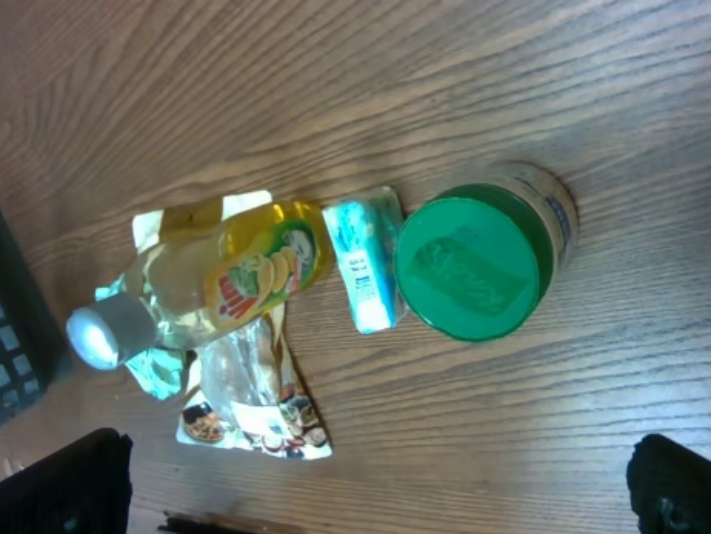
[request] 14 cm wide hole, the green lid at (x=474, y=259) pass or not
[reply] yep
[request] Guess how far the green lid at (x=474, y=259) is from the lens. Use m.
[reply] about 0.207 m
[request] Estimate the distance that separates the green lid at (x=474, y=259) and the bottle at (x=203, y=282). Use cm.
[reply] about 13.9 cm
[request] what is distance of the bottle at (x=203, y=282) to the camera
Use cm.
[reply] about 25.5 cm
